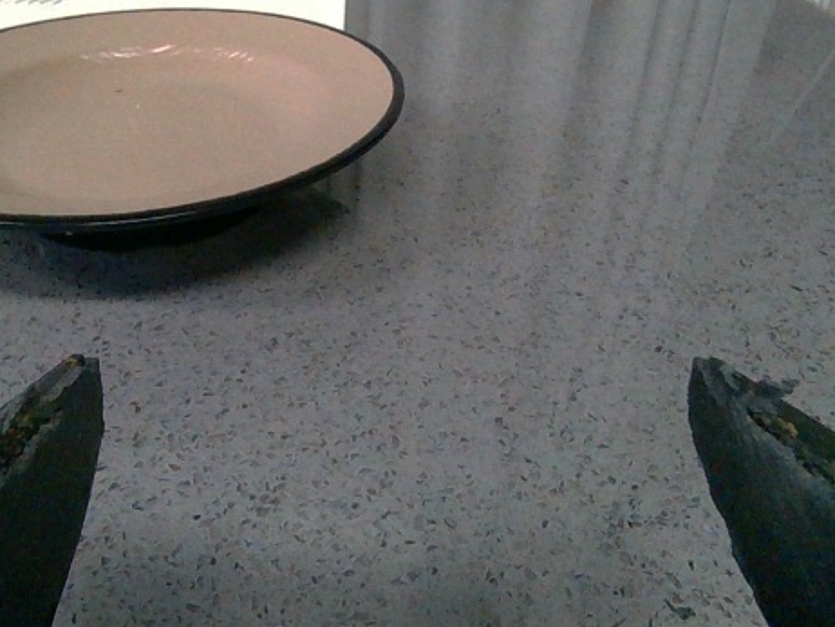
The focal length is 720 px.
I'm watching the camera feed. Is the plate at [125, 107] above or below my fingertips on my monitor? above
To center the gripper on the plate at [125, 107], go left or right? left
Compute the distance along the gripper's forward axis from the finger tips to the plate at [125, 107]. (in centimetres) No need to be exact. 26 cm
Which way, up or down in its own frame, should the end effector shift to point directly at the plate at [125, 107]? down
